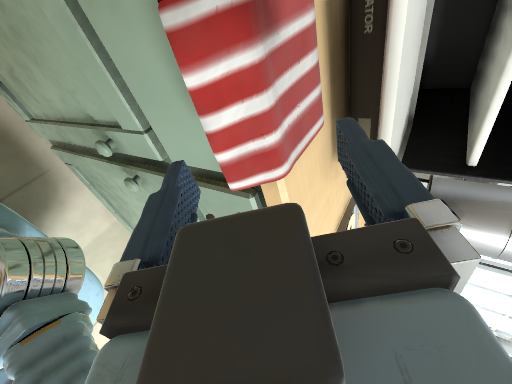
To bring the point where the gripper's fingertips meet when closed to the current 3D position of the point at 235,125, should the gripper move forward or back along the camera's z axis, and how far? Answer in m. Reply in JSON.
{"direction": "forward", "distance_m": 0.036}

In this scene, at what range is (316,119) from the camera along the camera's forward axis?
26.8 centimetres

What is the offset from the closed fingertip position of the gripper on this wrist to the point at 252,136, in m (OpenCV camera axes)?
(-0.007, -0.025, 0.046)

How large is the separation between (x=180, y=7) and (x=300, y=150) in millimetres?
156

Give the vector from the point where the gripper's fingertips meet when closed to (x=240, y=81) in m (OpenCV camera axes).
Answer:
(-0.015, -0.058, 0.017)

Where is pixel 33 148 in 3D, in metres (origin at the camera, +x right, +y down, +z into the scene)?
(-0.705, -0.138, 0.773)

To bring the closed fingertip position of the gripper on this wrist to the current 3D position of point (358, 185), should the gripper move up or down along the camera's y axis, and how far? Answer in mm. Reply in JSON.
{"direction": "down", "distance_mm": 18}

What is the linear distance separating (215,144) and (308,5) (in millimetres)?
143

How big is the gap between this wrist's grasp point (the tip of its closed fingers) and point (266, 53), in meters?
0.08

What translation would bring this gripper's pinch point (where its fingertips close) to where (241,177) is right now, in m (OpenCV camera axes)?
(-0.017, 0.008, 0.069)

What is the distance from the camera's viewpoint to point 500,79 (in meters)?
0.30

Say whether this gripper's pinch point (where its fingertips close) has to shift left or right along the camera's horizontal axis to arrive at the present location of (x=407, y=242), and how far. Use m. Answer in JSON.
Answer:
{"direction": "right", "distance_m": 0.036}

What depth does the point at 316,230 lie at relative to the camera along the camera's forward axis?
384 mm

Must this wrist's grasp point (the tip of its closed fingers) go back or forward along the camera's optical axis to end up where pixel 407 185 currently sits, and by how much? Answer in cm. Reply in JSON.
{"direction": "back", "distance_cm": 6.6}

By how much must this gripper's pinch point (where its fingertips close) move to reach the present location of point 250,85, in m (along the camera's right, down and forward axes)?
(-0.008, -0.056, 0.020)

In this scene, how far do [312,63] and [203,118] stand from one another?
128 mm

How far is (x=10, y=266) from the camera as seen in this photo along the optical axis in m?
0.30

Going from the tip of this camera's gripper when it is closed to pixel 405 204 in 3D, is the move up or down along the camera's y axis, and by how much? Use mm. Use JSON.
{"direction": "down", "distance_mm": 25}

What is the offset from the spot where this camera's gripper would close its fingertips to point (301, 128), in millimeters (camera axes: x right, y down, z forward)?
(42, -43, 89)

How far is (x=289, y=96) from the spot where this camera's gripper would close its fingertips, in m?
0.09
